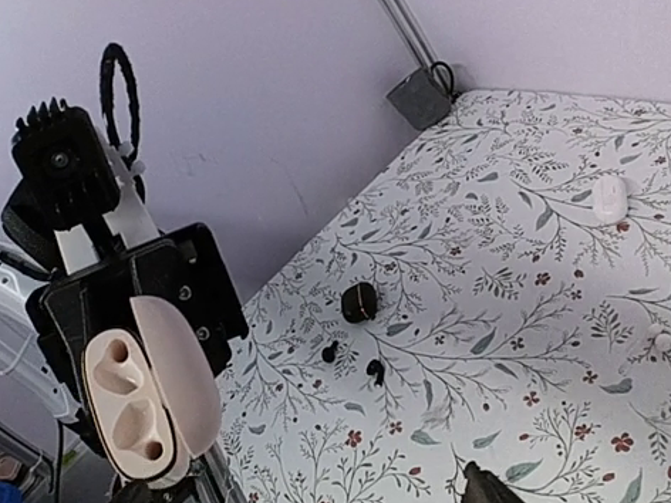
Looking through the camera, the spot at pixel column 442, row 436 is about 407 mm away.
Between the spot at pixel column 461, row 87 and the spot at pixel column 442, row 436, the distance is 670 mm.
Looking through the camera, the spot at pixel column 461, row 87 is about 860 mm away.
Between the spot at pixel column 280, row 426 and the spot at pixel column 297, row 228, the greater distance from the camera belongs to the spot at pixel column 297, row 228.
